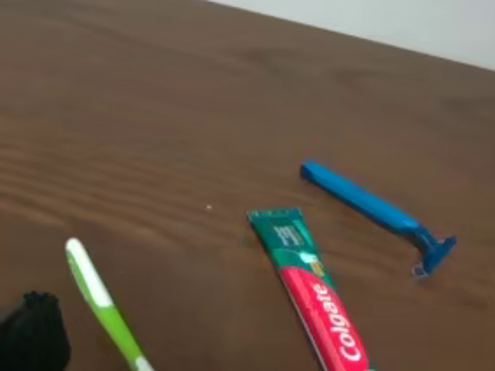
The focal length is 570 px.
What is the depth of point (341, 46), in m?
0.592
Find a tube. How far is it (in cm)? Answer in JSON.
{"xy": [278, 223], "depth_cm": 33.4}
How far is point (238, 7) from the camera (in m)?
0.610
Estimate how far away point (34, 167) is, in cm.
34.1
